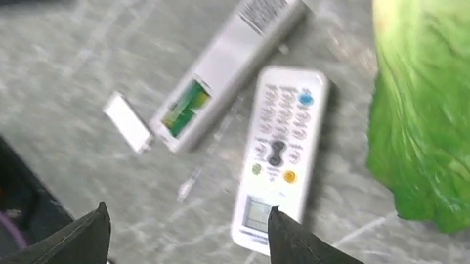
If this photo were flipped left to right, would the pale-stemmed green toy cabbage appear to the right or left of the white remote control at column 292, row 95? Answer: Left.
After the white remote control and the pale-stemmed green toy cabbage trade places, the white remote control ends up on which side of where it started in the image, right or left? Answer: Right.
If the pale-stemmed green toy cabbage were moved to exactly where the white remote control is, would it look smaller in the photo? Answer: Yes.
